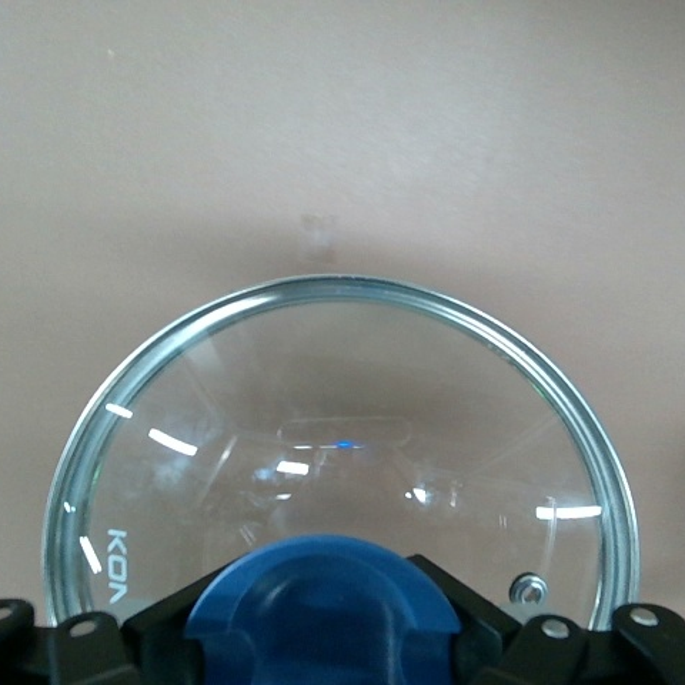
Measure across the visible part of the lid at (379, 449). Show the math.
Actual size ≈ 19.2 cm
Opposite edges: (66, 446), (614, 453)
Size in pixels = √((614 − 66)² + (453 − 446)²) = 548 px
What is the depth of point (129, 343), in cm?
36.8
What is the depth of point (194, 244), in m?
0.350
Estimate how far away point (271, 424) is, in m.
0.389
